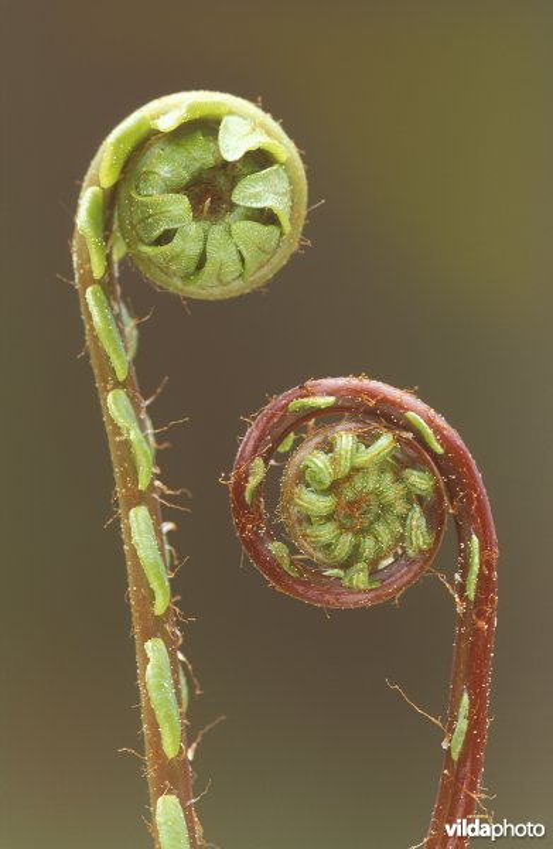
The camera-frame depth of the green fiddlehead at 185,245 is 9.5 cm.
